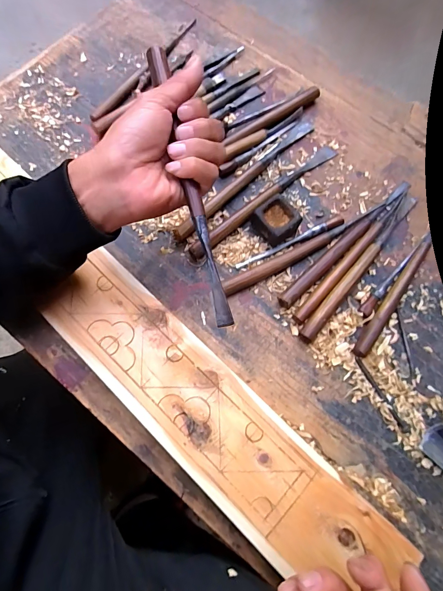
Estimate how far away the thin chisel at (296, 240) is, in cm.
41.7
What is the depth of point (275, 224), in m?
0.41
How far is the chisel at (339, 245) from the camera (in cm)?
41.6
